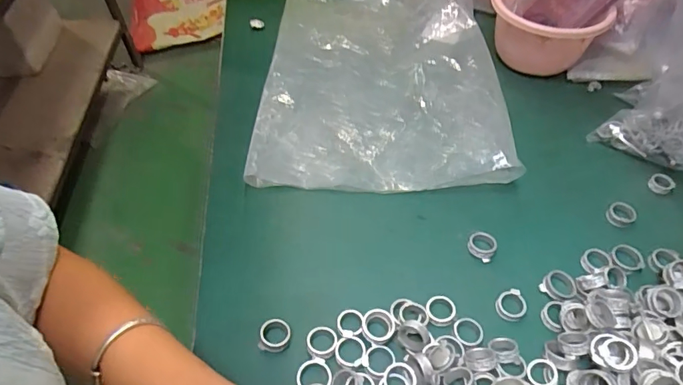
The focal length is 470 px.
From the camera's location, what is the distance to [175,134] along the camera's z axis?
1794 millimetres

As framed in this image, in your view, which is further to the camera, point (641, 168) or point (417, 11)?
point (417, 11)

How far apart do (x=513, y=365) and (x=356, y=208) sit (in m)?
0.210

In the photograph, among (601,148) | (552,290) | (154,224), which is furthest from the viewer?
(154,224)

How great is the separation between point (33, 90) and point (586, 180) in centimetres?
174.3

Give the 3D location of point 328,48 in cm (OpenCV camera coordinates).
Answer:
(-1.9, -20.4, 66.1)

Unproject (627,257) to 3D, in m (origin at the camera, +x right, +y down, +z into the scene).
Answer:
(0.276, 0.062, 0.451)

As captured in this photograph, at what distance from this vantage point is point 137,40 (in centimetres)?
197.4

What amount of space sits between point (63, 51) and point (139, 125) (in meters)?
0.354

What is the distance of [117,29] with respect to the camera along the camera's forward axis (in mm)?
1748

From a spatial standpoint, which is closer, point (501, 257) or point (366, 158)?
point (501, 257)

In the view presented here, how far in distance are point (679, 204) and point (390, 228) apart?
0.307m

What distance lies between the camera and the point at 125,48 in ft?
5.936

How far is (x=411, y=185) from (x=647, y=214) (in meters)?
0.243

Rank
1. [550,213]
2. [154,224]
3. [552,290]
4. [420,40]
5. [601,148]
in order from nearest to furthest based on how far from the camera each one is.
[552,290]
[550,213]
[601,148]
[420,40]
[154,224]

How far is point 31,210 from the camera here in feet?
1.127

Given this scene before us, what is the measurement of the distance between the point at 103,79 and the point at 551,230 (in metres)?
1.845

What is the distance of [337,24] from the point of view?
0.717 metres

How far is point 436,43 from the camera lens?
25.25 inches

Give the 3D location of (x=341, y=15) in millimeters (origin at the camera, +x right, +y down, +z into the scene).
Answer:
(0, -278, 730)

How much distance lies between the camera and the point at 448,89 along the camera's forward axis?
1.844 ft

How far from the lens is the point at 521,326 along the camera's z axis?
1.339 ft

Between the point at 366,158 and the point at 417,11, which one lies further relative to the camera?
the point at 417,11
